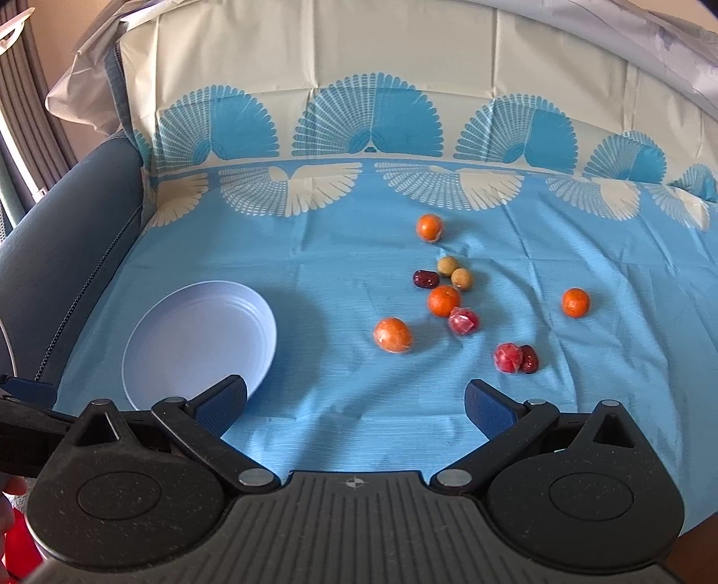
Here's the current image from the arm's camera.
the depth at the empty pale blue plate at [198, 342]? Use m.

In camera coordinates, the empty pale blue plate at [198, 342] has a depth of 0.362 meters.

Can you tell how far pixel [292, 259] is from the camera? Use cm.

From the lens, pixel [292, 259] is about 45.2 centimeters away.

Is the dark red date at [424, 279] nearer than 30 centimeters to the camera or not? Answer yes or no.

No.

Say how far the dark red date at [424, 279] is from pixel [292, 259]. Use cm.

The direct distance between the dark red date at [424, 279] and pixel [292, 259] works out to 18.0 centimeters.

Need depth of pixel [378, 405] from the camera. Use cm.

The camera is separated from pixel [378, 405] by 31.1 centimeters.

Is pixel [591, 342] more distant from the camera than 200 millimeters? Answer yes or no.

Yes.

